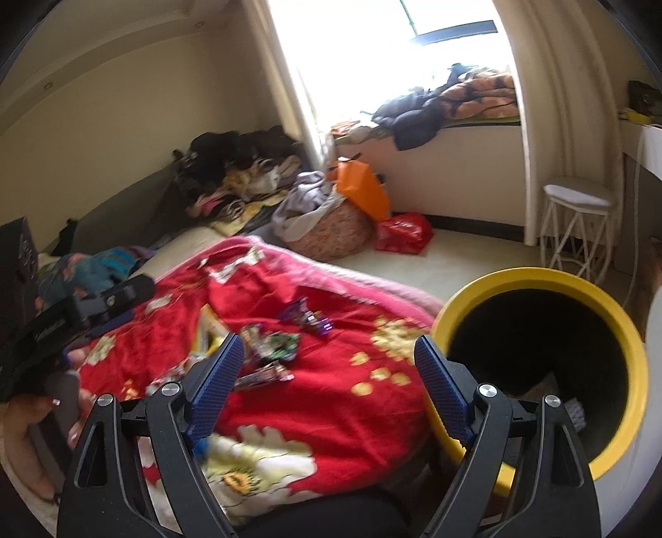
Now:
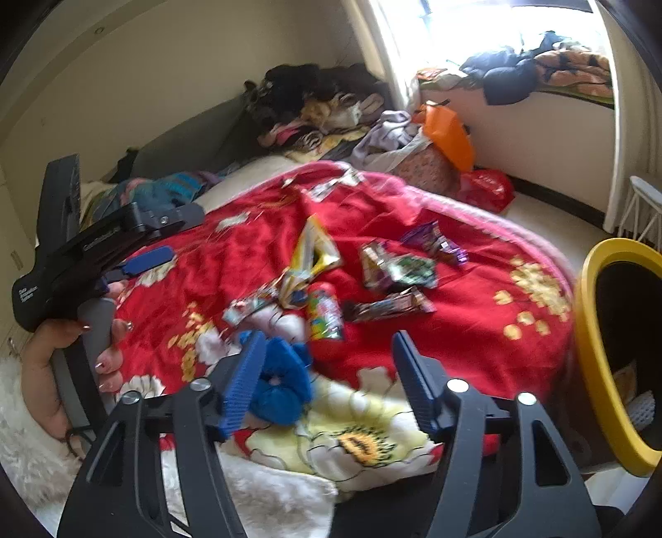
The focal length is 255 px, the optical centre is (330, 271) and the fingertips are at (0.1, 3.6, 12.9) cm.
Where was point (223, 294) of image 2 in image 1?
[148, 373]
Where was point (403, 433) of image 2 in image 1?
[265, 471]
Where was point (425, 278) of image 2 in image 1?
[289, 351]
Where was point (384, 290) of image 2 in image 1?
[255, 365]
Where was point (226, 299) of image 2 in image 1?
[150, 377]
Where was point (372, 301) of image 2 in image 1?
[245, 374]
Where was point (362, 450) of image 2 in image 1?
[237, 483]
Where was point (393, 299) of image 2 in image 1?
[259, 372]
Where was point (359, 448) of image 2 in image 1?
[235, 482]
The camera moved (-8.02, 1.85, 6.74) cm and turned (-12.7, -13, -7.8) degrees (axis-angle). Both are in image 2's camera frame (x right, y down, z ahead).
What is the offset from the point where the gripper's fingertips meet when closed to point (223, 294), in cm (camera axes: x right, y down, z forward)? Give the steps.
Same point in image 1: (148, 373)
Lens distortion: too large to triangulate
Depth by eye ≈ 31.4 cm
Right of the camera ≈ -14.1 cm
Down from the camera ≈ 3.0 cm
From the fingertips = (right, down, depth) - fingertips = (-14.1, 3.0, 31.4) - (0.1, 3.6, 12.9) = (-14.2, -0.6, 18.5) cm
Between the fingers? no
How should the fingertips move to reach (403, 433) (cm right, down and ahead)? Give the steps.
Same point in image 1: (265, 471)
Lens distortion: too large to triangulate
Depth by eye ≈ 13.5 cm
Right of the camera ≈ 4.7 cm
Down from the camera ≈ 10.4 cm
From the fingertips = (right, down, depth) - fingertips = (4.7, 10.4, 13.5) - (0.1, 3.6, 12.9) = (4.6, 6.8, 0.6) cm
Between the fingers? no
